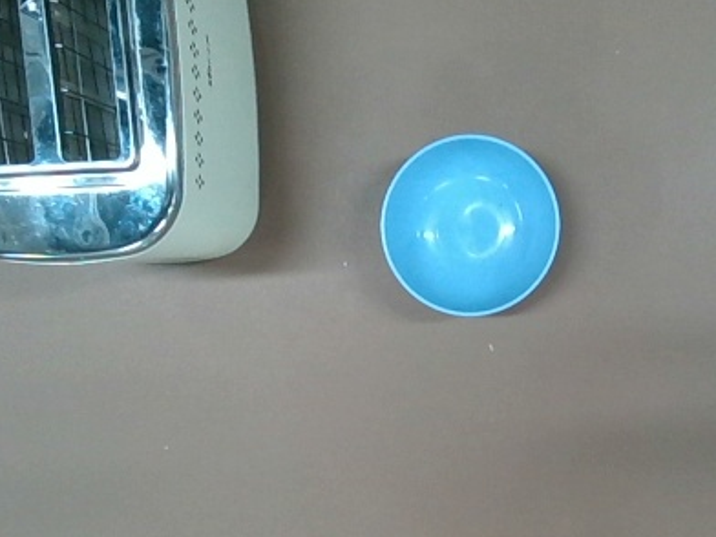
Operator: i wonder if the blue bowl is wider than 200 mm
Robot: no
Operator: For the blue bowl and the toaster, which is farther from the camera? Reply in plain English.
Robot: The blue bowl sits farther back.
